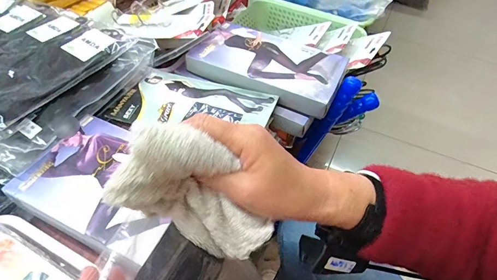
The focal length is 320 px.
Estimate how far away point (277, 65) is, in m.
0.58
